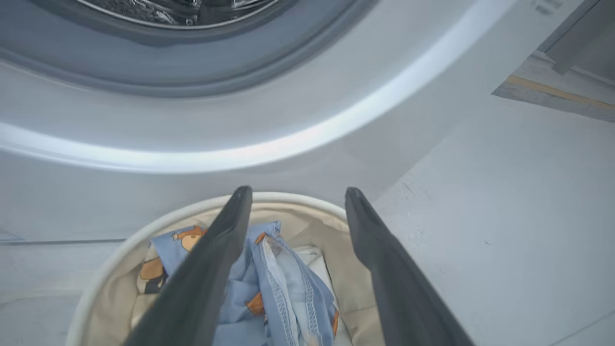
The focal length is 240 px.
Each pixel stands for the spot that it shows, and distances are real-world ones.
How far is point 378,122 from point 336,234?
14.3 cm

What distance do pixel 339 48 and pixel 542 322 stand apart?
31.68 inches

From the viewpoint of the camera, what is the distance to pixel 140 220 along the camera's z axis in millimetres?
292

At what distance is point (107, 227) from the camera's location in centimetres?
29.9

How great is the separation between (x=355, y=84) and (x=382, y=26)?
1.83 inches

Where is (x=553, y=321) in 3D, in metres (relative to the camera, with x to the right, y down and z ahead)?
(0.615, 0.383, 0.538)

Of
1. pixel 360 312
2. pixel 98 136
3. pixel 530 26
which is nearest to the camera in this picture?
pixel 530 26

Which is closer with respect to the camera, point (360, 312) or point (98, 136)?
point (98, 136)

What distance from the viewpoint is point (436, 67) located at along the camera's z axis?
16.6 cm

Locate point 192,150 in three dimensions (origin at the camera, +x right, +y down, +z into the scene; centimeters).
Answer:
(-11.0, -1.6, 22.6)

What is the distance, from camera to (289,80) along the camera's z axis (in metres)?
0.177

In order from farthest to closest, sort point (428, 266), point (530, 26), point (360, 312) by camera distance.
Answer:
point (428, 266) > point (360, 312) > point (530, 26)

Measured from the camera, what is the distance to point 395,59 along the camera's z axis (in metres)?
0.171

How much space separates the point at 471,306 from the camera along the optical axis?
0.504m

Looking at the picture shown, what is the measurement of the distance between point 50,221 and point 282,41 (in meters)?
0.340

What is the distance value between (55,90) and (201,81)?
0.100 meters

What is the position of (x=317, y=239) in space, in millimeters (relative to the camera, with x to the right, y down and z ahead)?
(14, 95, 307)

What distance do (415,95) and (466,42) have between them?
0.154 feet

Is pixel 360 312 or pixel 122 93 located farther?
pixel 360 312

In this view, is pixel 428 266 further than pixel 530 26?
Yes

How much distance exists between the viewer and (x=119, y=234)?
0.323 meters

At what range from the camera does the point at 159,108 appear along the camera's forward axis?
0.183 meters

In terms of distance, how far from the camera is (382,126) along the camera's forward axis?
0.211 m
